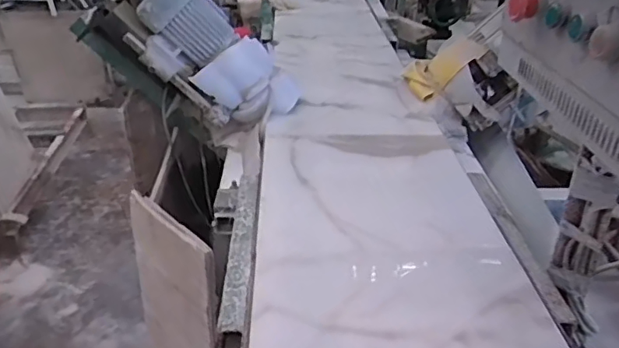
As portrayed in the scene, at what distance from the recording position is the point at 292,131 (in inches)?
56.11

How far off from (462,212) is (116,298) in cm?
127.5

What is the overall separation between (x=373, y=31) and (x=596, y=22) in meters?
1.754

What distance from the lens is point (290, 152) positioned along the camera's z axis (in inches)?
47.89

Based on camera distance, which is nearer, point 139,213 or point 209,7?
point 139,213

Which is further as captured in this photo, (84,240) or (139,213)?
(84,240)

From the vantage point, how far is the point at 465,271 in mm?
887

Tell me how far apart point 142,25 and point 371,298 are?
3.052 feet

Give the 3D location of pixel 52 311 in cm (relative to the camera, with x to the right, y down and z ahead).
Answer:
(-85.9, 45.8, 178.2)

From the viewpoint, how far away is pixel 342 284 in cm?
85.0

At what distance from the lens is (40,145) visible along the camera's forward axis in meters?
2.446

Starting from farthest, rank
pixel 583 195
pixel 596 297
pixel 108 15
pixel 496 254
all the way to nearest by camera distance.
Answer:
1. pixel 596 297
2. pixel 108 15
3. pixel 496 254
4. pixel 583 195

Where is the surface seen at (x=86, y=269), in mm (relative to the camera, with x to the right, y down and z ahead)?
(-828, 356, 1974)

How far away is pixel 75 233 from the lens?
214.6 cm

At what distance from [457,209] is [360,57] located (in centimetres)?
90.4

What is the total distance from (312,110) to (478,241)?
0.609 meters

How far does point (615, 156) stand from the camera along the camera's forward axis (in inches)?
17.72

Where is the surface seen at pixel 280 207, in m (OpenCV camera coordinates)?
(-0.056, 0.065, 1.025)

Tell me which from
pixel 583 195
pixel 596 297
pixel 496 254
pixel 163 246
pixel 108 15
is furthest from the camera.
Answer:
pixel 596 297

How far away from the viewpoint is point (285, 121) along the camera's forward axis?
1.408m

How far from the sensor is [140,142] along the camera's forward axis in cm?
170.6

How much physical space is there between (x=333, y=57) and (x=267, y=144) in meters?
0.711

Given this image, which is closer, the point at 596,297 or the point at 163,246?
the point at 163,246
